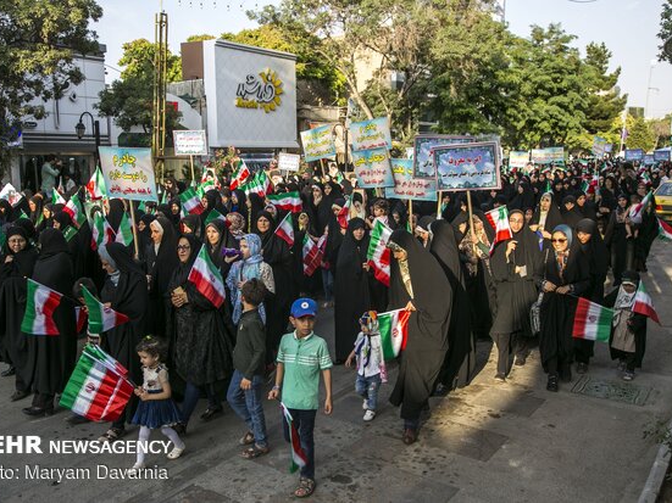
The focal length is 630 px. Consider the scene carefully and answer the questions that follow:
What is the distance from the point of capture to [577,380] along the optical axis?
6.72 meters

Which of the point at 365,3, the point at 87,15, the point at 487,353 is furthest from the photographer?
the point at 365,3

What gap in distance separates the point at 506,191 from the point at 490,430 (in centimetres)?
1161

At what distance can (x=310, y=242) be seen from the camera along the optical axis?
9368 millimetres

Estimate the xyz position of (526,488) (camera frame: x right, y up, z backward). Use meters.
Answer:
(1.34, -1.68, -4.48)

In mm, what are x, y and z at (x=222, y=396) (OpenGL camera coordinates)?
(-1028, -1315, -5684)

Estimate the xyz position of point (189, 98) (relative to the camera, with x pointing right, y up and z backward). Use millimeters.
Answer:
(-7126, 7480, -30492)

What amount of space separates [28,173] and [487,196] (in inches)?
679

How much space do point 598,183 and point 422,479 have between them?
1582 cm

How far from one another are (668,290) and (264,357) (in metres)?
9.00

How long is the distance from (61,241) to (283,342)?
9.30 ft

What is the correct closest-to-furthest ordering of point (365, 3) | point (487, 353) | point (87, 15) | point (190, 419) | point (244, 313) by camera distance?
point (244, 313)
point (190, 419)
point (487, 353)
point (87, 15)
point (365, 3)

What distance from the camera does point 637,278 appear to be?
22.0 ft

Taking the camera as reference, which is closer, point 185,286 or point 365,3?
point 185,286

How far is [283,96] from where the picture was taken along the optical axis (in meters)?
34.5

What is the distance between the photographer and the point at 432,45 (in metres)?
30.2

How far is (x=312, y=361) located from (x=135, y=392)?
4.65 feet

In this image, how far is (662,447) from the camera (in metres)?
4.99

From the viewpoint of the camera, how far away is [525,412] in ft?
19.2

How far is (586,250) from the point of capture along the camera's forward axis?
21.4 ft

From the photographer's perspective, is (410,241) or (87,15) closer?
(410,241)

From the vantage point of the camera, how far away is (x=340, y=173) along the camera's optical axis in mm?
16961

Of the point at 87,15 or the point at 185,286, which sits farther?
the point at 87,15
